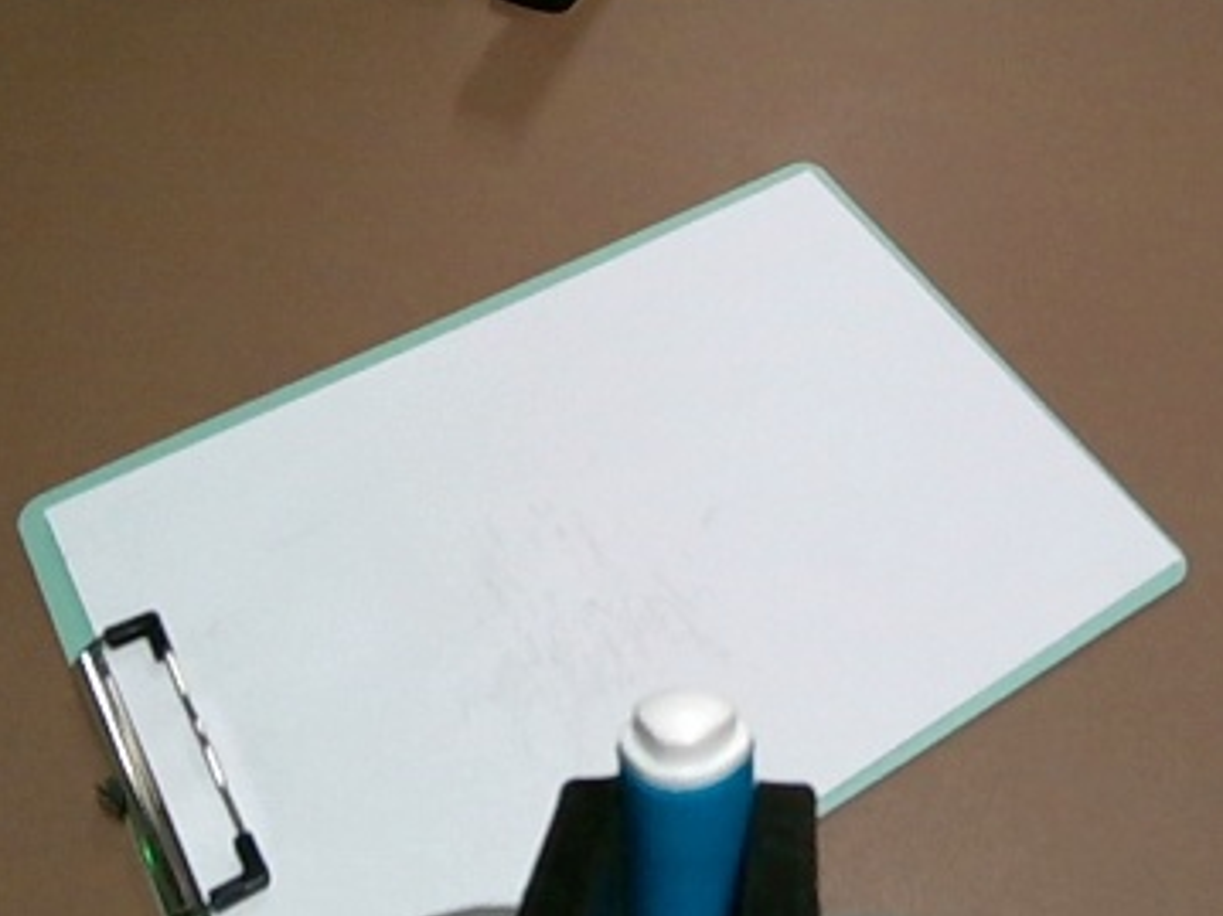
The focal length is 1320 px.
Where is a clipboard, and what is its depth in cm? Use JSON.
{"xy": [723, 461], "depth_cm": 43.9}
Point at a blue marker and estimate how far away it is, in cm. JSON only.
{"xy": [686, 744], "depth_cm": 14.2}
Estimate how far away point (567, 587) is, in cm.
40.8
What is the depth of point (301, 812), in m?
0.362
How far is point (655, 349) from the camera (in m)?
0.467
